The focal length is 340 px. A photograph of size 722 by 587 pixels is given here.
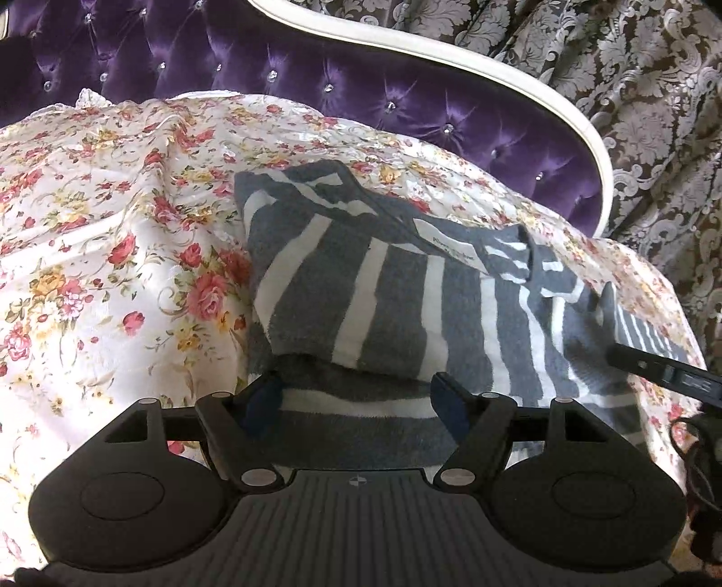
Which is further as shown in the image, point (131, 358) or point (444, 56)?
point (444, 56)

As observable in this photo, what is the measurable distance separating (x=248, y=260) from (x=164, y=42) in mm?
485

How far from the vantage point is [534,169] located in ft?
1.609

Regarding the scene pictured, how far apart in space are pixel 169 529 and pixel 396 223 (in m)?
0.253

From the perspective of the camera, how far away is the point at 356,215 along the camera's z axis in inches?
10.03

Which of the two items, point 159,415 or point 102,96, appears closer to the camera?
point 159,415

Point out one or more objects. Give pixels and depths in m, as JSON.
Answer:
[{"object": "grey-and-white striped sweater", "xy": [361, 311], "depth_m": 0.178}, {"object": "floral bedspread", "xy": [113, 235], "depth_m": 0.181}]

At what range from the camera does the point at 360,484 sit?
6.3 centimetres

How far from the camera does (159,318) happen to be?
0.513ft

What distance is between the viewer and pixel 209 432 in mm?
81

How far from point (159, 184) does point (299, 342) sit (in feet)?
0.548

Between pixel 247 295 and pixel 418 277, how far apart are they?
0.360ft

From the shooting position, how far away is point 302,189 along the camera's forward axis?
25.8 cm

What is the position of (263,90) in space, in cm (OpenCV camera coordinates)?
(-14.7, -33.7, 44.3)

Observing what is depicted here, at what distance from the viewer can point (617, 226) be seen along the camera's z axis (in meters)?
0.602

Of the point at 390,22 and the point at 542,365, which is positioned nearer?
the point at 542,365

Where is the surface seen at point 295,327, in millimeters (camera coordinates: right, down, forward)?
(-29, 12, 157)

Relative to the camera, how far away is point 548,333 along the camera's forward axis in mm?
222
